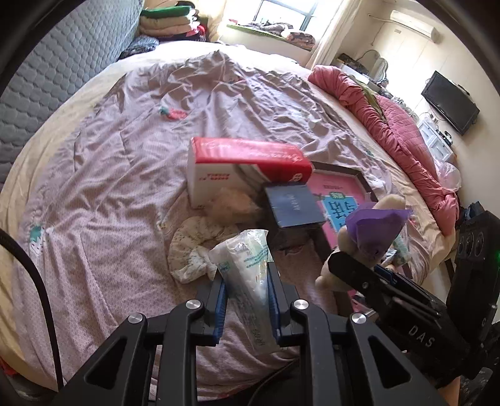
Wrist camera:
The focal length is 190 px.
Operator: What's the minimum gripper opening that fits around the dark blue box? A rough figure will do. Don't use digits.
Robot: Eight centimetres.
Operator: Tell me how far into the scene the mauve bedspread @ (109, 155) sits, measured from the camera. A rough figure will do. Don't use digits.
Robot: Twenty-seven centimetres.
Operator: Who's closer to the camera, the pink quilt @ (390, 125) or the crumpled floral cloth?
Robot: The crumpled floral cloth.
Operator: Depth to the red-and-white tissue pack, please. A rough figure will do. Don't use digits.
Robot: Twenty-four centimetres.
